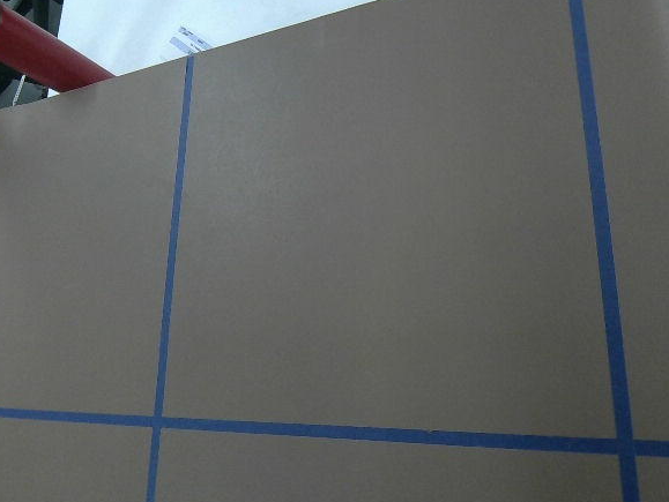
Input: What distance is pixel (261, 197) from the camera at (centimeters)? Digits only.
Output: 52.7
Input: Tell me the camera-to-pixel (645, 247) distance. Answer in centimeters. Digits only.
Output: 37.5
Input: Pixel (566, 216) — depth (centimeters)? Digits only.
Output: 40.2
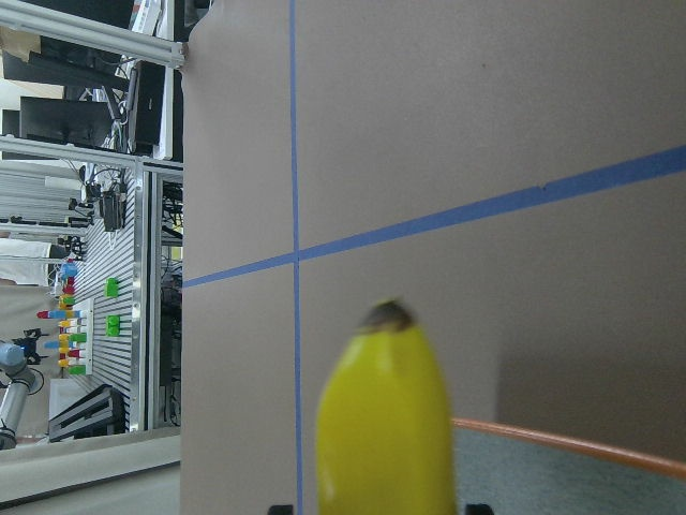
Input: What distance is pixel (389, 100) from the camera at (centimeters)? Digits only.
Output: 36.1
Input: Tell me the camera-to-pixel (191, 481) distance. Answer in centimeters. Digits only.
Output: 71.7
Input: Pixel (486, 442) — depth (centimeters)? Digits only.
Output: 20.5
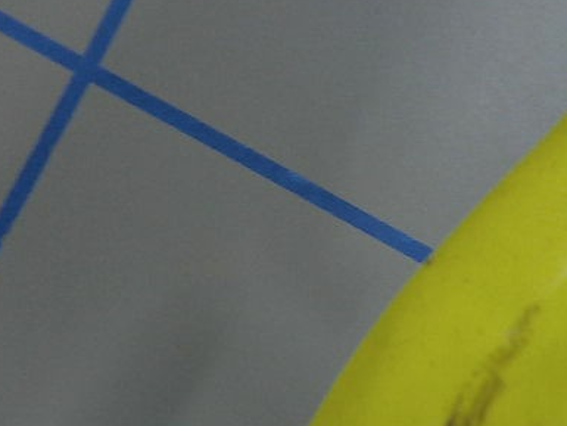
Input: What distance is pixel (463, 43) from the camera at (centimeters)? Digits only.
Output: 37.2
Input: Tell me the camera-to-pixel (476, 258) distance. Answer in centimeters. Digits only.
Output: 11.0
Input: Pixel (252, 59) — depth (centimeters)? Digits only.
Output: 37.0
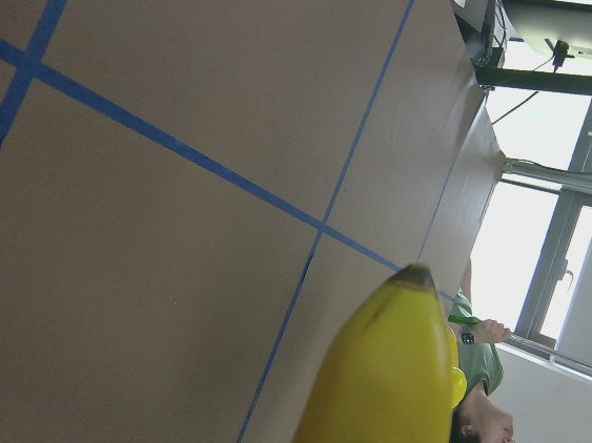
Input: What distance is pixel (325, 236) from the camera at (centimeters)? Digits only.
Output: 62.3
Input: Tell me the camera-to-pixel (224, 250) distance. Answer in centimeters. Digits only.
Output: 46.9
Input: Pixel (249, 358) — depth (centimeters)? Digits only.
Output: 55.8
